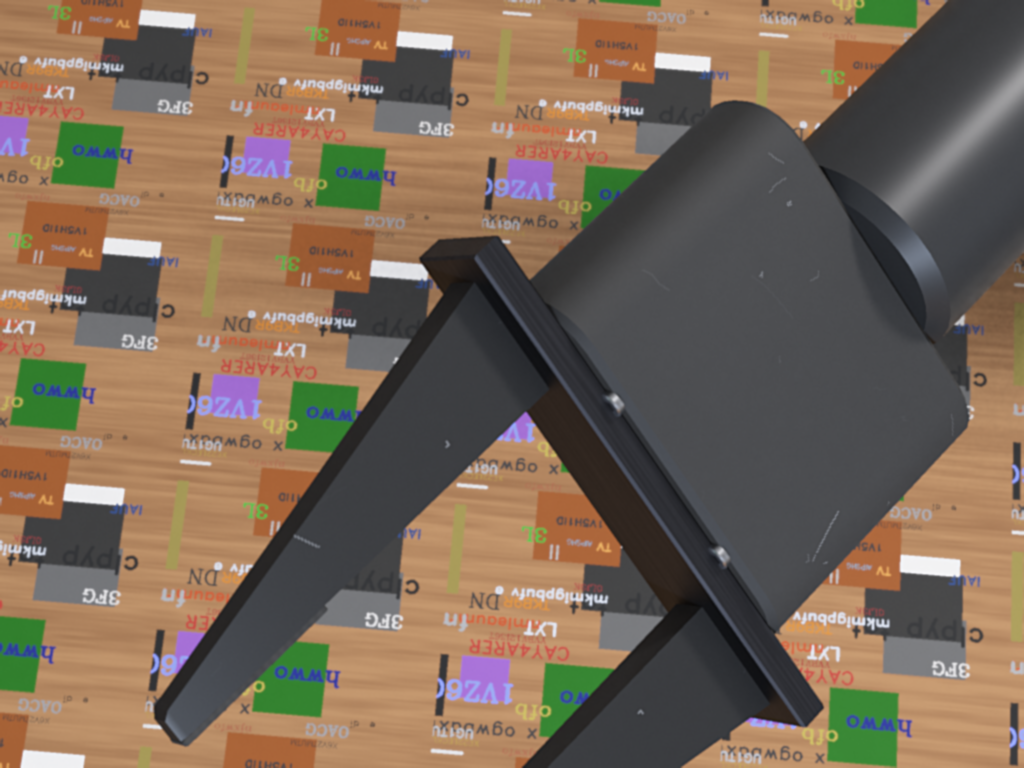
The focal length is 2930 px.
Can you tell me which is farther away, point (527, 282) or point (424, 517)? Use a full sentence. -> In terms of distance to the camera, between point (527, 282) and point (424, 517) the larger belongs to point (424, 517).
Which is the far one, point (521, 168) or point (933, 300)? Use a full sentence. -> Given point (521, 168) and point (933, 300), the farther one from the lens is point (521, 168).
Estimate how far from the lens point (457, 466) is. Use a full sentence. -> From the viewpoint of this photo, point (457, 466) is 18.9 in away.
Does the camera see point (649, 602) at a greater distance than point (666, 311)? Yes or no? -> yes
